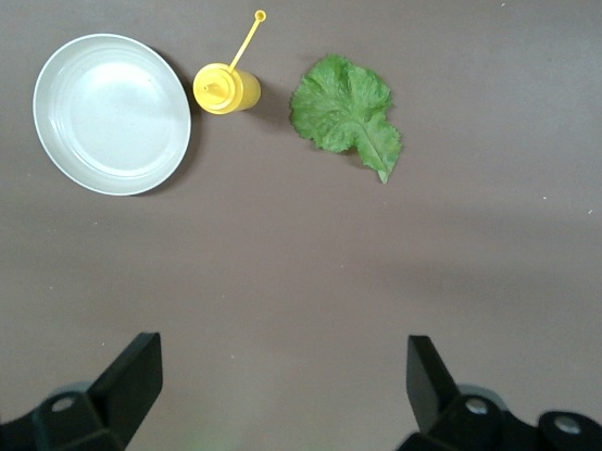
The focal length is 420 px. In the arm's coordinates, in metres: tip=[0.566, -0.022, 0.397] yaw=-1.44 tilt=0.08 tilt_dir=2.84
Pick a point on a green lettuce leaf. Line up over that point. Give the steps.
Green lettuce leaf: at (340, 102)
Where the gripper would land: (314, 181)
Gap right in the picture ≈ 0.033 m
Gap up in the picture ≈ 0.101 m
Picture right, in the arm's axes = (cos(yaw), sin(yaw)) = (cos(-1.44), sin(-1.44)) = (0.130, -0.991)
Picture up, in the arm's axes = (-sin(yaw), cos(yaw)) = (0.991, 0.130)
Move = gap right × picture right + gap up × picture up = 0.033 × (0.130, -0.991) + 0.101 × (0.991, 0.130) = (0.104, -0.020) m
New position = tip + move = (0.566, -0.022) + (0.104, -0.020) = (0.670, -0.042) m
Distance to move = √(0.104² + (-0.020)²) = 0.106 m
Lined up already (within 0.02 m)? 0.106 ≥ 0.02, so no
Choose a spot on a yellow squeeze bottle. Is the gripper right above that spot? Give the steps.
Yellow squeeze bottle: at (224, 89)
Where the gripper would land: (314, 181)
Gap right in the picture ≈ -0.077 m
Gap up in the picture ≈ 0.111 m
Picture right, in the arm's axes = (cos(yaw), sin(yaw)) = (cos(-1.44), sin(-1.44)) = (0.130, -0.991)
Picture up, in the arm's axes = (-sin(yaw), cos(yaw)) = (0.991, 0.130)
Move = gap right × picture right + gap up × picture up = -0.077 × (0.130, -0.991) + 0.111 × (0.991, 0.130) = (0.100, 0.091) m
New position = tip + move = (0.566, -0.022) + (0.100, 0.091) = (0.666, 0.069) m
Distance to move = √(0.100² + 0.091²) = 0.135 m
Lined up (within 0.02 m)? 0.135 ≥ 0.02, so no
